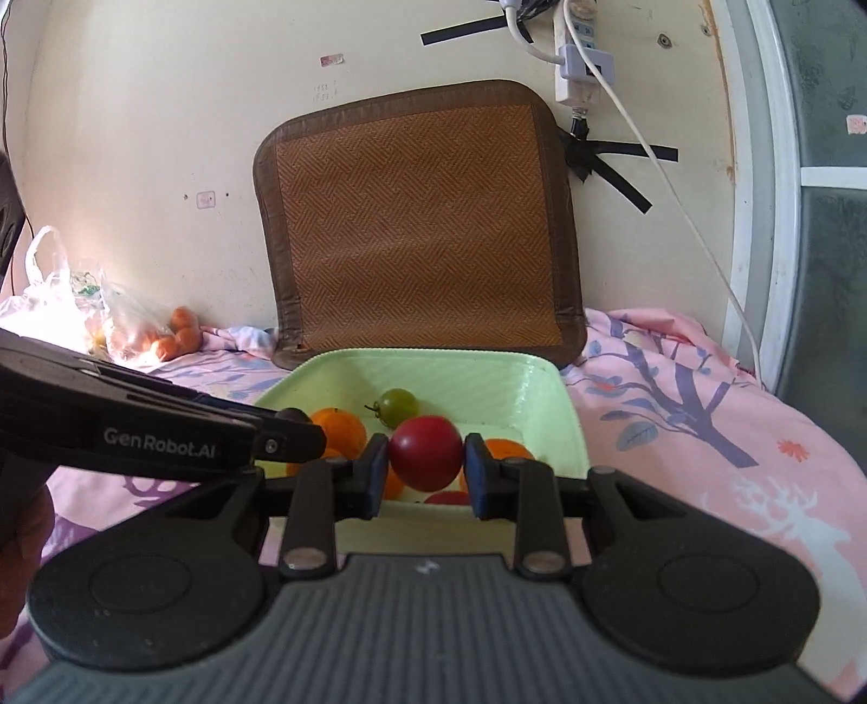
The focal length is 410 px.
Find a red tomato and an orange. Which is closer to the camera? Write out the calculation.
Red tomato: at (426, 448), depth ≈ 12.8 cm
Orange: at (344, 431), depth ≈ 22.2 cm
Compare the depths: 12.8 < 22.2
Answer: red tomato
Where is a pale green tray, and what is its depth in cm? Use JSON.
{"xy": [495, 394], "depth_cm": 27.3}
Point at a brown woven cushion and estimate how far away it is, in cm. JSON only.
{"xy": [416, 216], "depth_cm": 44.7}
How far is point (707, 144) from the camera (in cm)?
38.9
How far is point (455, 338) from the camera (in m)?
0.46
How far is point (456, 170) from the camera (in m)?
0.42
